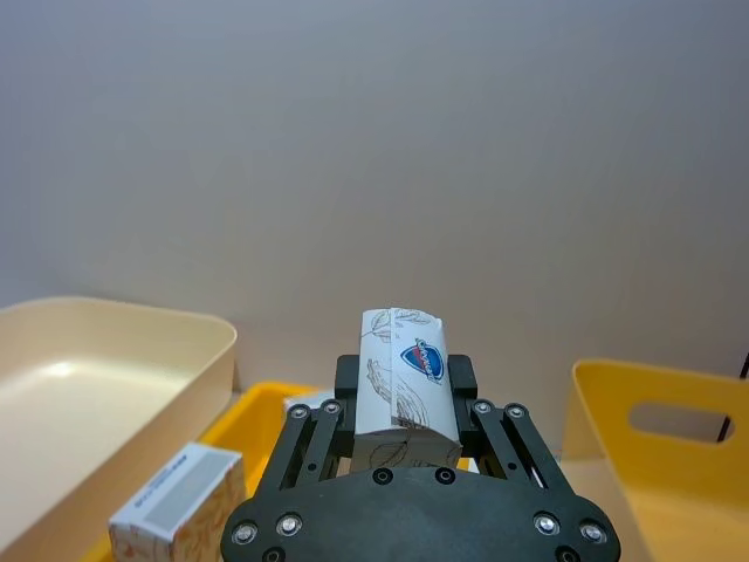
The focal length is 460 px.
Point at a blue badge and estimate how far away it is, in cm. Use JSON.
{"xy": [425, 357], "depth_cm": 16.3}
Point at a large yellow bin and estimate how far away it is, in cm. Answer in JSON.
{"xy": [672, 494], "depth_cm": 38.9}
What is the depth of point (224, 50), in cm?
40.0
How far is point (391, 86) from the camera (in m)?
0.376
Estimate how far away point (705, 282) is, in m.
0.362
